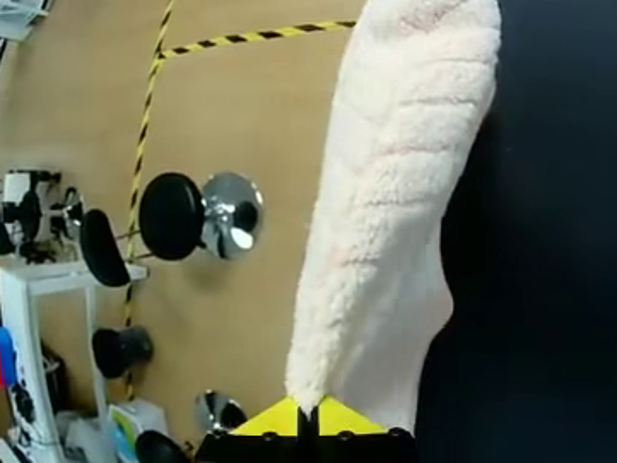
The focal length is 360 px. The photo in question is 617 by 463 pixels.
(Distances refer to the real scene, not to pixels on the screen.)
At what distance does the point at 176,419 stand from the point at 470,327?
6.235 feet

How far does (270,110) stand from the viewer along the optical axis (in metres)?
1.43

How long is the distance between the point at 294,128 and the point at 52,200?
6.743 feet

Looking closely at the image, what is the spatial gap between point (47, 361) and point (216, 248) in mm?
2136

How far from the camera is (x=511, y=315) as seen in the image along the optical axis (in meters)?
0.42

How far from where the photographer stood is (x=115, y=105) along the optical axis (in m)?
1.85

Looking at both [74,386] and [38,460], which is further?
[74,386]

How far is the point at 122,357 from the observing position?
1638 mm

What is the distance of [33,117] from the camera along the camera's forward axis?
2.40 metres

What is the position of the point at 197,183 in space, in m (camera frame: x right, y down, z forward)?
(-0.507, -0.224, 1.599)

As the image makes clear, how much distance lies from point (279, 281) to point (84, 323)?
5.519 ft

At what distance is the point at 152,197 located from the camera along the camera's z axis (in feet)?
4.03

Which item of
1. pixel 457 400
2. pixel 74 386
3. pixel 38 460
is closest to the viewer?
pixel 457 400

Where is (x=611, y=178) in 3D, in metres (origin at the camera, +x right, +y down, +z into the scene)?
(0.404, -0.080, 0.356)

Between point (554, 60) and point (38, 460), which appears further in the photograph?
point (38, 460)

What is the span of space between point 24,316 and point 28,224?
39.63 inches

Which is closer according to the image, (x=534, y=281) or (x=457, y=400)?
(x=534, y=281)

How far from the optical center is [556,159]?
1.283 feet

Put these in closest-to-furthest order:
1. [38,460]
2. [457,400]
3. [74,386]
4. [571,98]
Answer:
[571,98]
[457,400]
[38,460]
[74,386]

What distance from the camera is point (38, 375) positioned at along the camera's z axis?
118.7 cm

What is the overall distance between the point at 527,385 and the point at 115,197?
208.2cm

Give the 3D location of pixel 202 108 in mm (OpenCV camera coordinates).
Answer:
(-488, -579, 1571)

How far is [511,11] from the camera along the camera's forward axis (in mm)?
396
